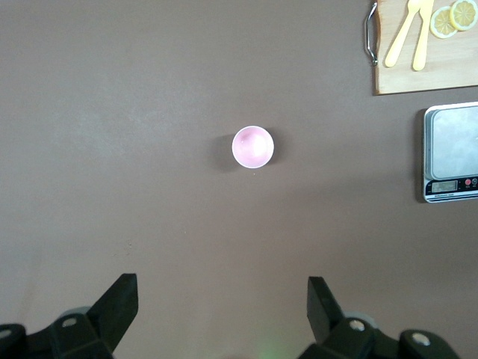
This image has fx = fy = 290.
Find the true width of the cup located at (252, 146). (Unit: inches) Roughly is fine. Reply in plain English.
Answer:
The breadth of the cup located at (252, 146) is about 3 inches.
